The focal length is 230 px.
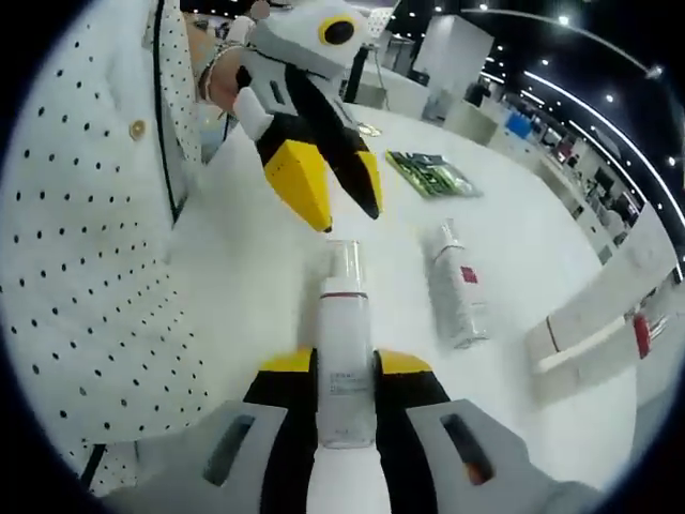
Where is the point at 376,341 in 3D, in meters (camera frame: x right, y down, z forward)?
(0.020, 0.061, 0.148)

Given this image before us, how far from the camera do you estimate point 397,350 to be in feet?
0.479

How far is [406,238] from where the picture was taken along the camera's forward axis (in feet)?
0.719

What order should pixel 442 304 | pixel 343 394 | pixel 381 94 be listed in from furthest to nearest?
pixel 381 94
pixel 442 304
pixel 343 394

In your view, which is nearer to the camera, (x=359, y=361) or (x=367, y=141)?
(x=359, y=361)

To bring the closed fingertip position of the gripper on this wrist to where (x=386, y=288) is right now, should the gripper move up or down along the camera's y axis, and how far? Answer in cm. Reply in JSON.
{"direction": "up", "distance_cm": 2.7}

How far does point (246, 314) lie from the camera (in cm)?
13.8

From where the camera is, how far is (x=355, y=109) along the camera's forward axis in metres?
0.478

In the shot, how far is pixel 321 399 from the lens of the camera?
0.093 metres

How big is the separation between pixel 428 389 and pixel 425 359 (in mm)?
86

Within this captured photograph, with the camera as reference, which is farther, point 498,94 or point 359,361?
point 498,94

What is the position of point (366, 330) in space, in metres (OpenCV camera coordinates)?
(0.010, 0.040, 0.112)

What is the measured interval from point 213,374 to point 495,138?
3312 mm

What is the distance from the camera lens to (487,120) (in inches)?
99.40

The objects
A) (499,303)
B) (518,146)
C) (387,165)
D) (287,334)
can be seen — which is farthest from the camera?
(518,146)

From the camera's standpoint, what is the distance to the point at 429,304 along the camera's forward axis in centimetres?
17.6

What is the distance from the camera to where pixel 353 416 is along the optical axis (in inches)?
3.57

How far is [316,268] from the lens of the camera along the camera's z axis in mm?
174

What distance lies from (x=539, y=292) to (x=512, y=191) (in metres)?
0.315

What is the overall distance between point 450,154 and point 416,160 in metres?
0.155

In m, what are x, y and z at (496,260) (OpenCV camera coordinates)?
(0.184, 0.010, 0.236)

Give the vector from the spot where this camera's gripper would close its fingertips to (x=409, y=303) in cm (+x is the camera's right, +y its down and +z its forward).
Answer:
(3.8, -1.5, 4.5)

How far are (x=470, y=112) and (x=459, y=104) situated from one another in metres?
0.263

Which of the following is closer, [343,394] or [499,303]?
[343,394]

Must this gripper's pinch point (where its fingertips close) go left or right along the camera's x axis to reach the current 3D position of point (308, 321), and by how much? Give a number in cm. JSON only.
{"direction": "left", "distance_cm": 3.7}

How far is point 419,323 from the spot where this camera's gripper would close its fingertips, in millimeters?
57

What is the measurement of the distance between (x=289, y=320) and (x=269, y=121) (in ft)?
0.404
